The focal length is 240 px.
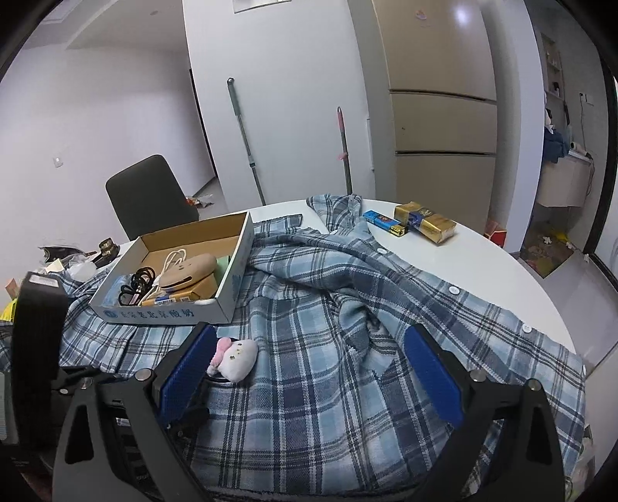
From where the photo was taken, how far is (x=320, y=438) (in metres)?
0.13

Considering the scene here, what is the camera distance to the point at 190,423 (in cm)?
13.1

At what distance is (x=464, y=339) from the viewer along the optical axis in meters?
0.16

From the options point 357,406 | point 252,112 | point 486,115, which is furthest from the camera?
point 252,112

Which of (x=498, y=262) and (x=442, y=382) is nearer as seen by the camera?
(x=442, y=382)

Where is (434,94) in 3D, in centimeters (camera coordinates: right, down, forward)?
(48.3, -62.1, 64.7)

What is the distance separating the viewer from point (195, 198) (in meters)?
3.14

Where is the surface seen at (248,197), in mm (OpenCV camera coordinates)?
(-384, -387, 1463)

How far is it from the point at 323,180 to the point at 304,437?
1.40 meters

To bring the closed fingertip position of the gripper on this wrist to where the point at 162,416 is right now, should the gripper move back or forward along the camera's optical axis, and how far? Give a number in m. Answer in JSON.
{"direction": "back", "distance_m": 0.075}

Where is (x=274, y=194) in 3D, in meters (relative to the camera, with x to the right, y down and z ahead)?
(-0.208, -0.398, 1.452)

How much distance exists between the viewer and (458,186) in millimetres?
863

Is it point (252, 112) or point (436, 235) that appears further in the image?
point (252, 112)

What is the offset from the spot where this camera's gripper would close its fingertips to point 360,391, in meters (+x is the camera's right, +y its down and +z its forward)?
(0.037, 0.060, 0.020)

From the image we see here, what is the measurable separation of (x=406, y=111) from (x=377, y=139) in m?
0.36

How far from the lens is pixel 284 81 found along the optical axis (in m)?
1.04

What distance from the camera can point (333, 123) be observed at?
1186 millimetres

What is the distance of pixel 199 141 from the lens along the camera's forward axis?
11.088 ft

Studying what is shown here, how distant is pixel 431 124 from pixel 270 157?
918mm

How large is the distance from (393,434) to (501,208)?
57.90 inches

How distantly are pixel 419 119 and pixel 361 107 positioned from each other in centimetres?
52.9

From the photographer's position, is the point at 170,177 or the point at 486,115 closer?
the point at 486,115

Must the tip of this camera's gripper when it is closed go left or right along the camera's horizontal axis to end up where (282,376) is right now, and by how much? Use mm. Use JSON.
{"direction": "left", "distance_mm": 22}

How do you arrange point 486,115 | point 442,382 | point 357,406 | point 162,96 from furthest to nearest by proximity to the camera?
1. point 162,96
2. point 486,115
3. point 357,406
4. point 442,382

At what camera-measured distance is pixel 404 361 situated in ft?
0.55

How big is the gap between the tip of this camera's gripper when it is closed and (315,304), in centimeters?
10.5

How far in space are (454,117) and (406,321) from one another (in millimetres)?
951
